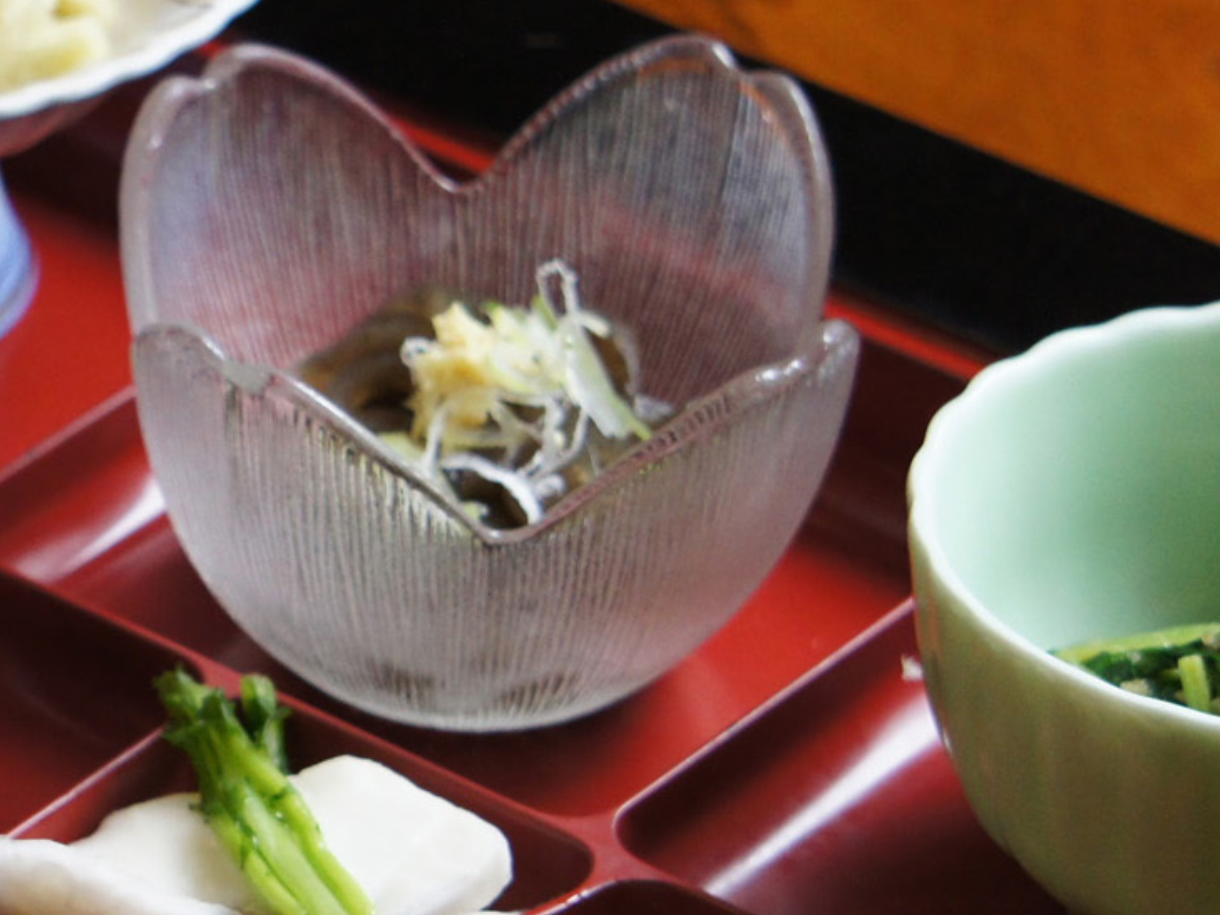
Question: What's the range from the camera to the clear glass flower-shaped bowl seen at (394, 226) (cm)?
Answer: Looks like 59.8 centimeters.

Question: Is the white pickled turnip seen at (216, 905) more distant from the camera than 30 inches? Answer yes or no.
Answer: No

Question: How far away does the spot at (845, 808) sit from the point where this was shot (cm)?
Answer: It's 54.7 centimeters away.

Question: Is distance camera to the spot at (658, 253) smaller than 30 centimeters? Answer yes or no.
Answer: No

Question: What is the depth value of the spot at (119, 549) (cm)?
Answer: Its depth is about 58.9 centimeters.

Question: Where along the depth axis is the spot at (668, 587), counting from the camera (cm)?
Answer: That's 53.7 centimeters.

